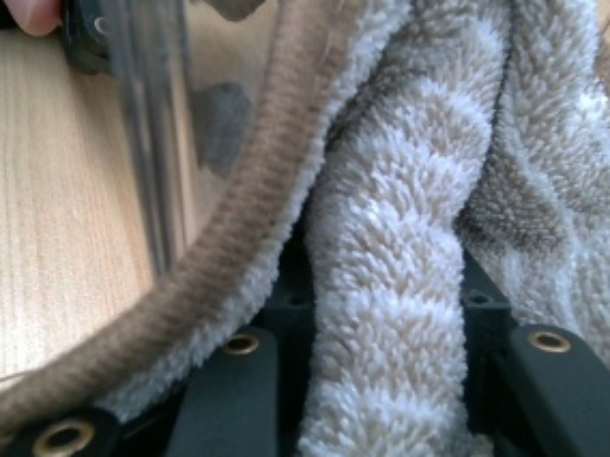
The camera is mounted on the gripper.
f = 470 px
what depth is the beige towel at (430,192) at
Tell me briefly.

It's roughly 3.0 in from the lens.

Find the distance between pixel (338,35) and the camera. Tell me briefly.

2.8 in from the camera.

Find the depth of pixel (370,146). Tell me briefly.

It's 3.1 in away.

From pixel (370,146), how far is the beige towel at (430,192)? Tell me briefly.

0.5 in or so.

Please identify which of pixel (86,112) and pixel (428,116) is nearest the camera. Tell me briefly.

Pixel (428,116) is closest.

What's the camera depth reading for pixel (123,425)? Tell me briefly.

About 2.5 in from the camera.

